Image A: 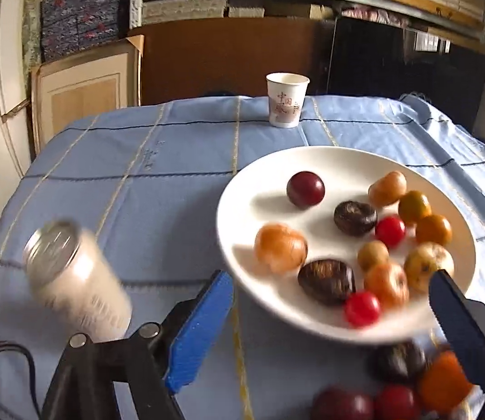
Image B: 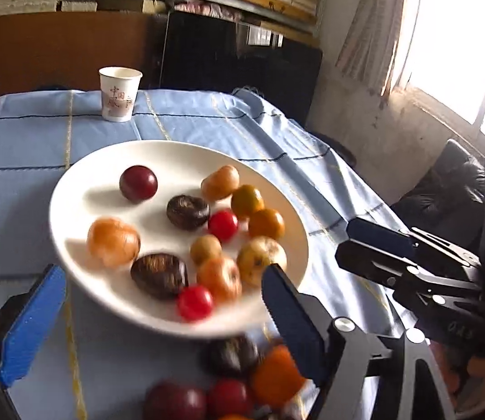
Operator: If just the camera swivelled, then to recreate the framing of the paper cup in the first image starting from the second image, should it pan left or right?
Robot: left
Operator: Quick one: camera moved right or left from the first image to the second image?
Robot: right
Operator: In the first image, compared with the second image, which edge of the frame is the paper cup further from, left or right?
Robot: left
